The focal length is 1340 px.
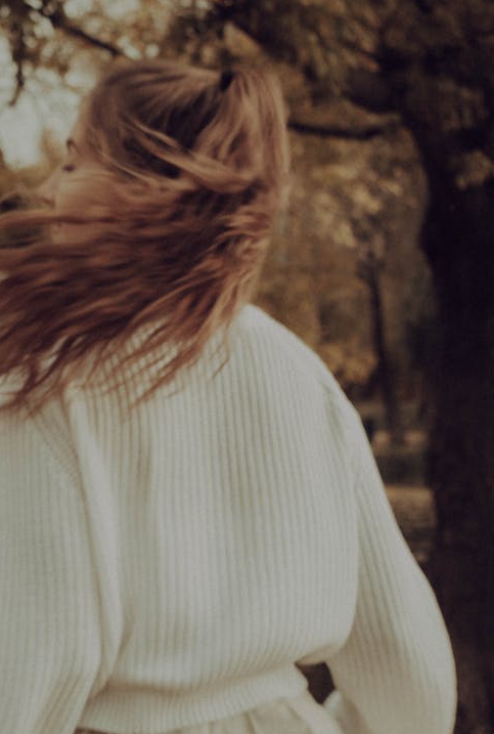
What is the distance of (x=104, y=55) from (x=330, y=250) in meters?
4.37

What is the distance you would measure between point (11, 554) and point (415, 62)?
572cm

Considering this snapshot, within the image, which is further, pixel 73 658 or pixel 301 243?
pixel 301 243

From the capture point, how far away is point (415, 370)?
24983mm

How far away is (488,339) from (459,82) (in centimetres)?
149

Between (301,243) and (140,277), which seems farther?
(301,243)

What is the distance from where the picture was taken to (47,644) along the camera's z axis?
1.43 metres

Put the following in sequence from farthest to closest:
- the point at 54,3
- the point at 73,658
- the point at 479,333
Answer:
the point at 479,333 → the point at 54,3 → the point at 73,658

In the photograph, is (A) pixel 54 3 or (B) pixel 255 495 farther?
(A) pixel 54 3

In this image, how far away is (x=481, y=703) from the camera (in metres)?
7.53

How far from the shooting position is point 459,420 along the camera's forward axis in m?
7.60

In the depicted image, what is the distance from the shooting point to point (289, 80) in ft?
26.3

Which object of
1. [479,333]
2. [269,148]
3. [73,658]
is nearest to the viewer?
[73,658]

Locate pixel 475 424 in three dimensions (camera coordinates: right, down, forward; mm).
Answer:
(1274, 321, 7549)

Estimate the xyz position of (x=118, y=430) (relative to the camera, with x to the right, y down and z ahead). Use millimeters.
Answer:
(-148, 73, 1542)

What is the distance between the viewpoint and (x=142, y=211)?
61.1 inches

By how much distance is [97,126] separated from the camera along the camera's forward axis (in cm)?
163

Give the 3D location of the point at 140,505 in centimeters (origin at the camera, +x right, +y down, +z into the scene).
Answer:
(-12, 16, 153)

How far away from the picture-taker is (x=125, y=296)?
1533 mm

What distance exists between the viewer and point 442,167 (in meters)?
7.21

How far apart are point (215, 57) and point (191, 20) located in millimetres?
264

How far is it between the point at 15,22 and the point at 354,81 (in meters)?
1.95

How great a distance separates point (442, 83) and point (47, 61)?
6.42 feet
